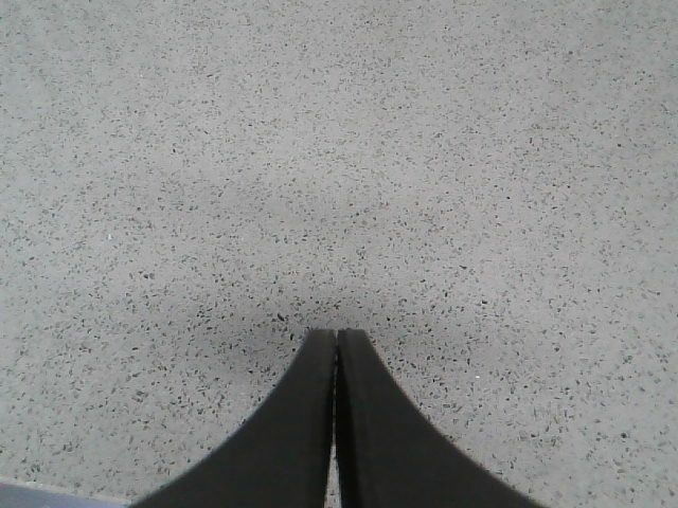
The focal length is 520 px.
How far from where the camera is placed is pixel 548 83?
38.1cm

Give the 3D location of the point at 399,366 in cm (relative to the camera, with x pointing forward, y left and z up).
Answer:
(28.7, -3.5, -6.9)

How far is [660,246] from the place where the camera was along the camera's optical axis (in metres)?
0.320

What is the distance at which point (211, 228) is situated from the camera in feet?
1.077

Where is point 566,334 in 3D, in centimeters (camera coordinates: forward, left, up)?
(29.5, -13.0, -5.2)

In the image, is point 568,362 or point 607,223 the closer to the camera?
point 568,362

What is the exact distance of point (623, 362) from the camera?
288 mm

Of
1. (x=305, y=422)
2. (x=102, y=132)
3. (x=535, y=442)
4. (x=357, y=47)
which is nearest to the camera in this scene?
(x=305, y=422)

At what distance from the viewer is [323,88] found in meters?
0.380

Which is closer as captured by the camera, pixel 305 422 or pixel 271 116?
pixel 305 422

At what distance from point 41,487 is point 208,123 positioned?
238 millimetres

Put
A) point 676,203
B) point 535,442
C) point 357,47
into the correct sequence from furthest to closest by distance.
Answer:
point 357,47 > point 676,203 > point 535,442

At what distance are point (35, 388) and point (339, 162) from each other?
22.2cm

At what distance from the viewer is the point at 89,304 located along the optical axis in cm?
30.6

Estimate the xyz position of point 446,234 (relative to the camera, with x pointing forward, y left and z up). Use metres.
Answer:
(0.325, -0.069, 0.005)

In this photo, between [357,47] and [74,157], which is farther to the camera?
[357,47]

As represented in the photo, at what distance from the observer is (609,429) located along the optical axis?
0.272 metres

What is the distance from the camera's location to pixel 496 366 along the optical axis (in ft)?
0.941

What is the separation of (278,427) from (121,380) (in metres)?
0.242

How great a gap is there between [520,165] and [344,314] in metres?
0.157

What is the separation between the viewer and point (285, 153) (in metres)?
0.354

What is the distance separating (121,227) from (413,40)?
0.252 metres

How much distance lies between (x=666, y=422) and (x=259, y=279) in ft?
0.764
